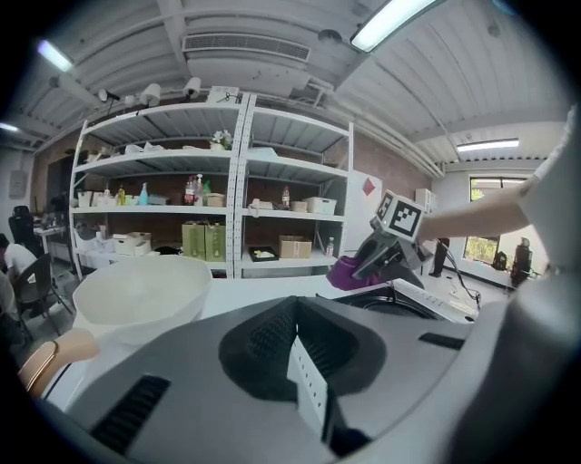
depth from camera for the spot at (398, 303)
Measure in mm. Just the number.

204

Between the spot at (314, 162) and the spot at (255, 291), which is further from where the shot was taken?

spot at (314, 162)

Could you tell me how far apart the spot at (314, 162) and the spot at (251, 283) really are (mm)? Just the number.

1791

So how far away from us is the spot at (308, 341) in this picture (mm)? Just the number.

93

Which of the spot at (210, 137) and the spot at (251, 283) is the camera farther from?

spot at (210, 137)

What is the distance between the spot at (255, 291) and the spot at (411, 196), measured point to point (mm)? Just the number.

3753

